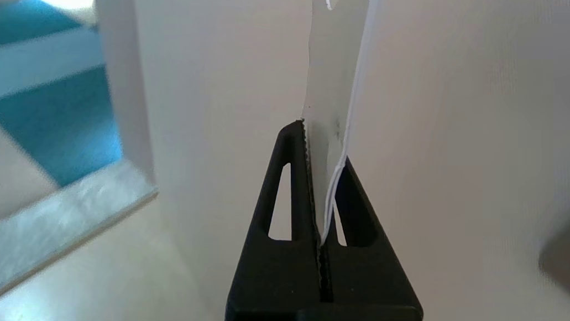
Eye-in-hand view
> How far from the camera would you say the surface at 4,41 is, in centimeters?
213.9 centimeters
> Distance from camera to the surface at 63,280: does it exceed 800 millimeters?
yes
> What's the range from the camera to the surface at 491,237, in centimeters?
24.3 centimeters
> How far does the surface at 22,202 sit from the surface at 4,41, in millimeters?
1520 millimeters
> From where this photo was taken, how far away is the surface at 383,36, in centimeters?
26.1 centimeters
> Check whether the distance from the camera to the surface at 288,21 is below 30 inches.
yes
